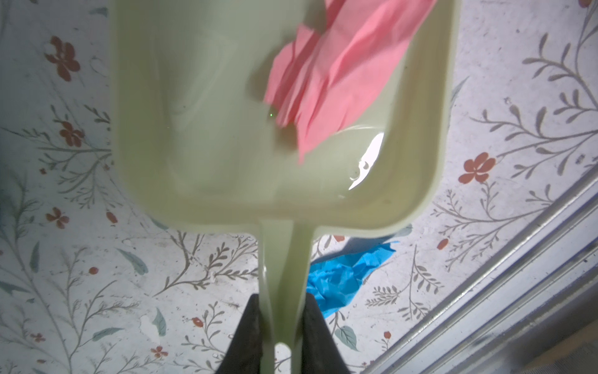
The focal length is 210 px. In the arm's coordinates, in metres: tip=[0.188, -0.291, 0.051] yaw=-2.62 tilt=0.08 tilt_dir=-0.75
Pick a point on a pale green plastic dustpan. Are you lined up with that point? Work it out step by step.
Pale green plastic dustpan: pixel (198, 68)
Where the gripper would land: (279, 307)
Gap right in the picture ≈ -0.038 m
Gap up in the picture ≈ 0.093 m
Picture right, in the arm's axes = (cos(yaw), sin(yaw)) = (cos(-2.62), sin(-2.62)) = (-0.867, -0.498)
Picture up, in the arm's axes = (-sin(yaw), cos(yaw)) = (0.498, -0.867)
Move = gap right × picture right + gap up × picture up = -0.038 × (-0.867, -0.498) + 0.093 × (0.498, -0.867) = (0.079, -0.062) m
Goal = tip + move = (0.188, -0.291) + (0.079, -0.062) = (0.267, -0.353) m
Distance to move = √(0.079² + (-0.062)²) = 0.100 m
Lined up (within 0.02 m)? 0.100 ≥ 0.02, so no
